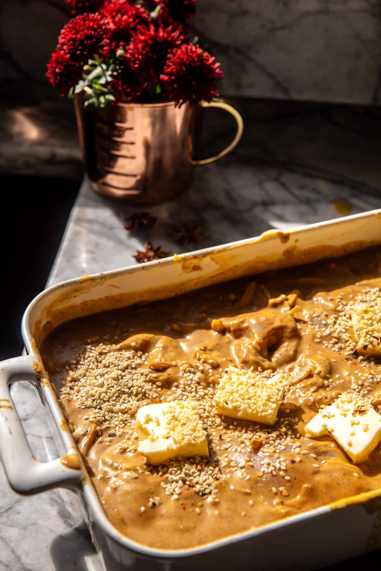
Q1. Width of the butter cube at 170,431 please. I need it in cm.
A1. ~3.6cm

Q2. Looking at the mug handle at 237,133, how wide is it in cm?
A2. ~4.1cm

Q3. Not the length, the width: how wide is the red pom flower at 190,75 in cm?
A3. ~4.2cm

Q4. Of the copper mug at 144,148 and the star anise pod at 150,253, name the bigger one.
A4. The copper mug

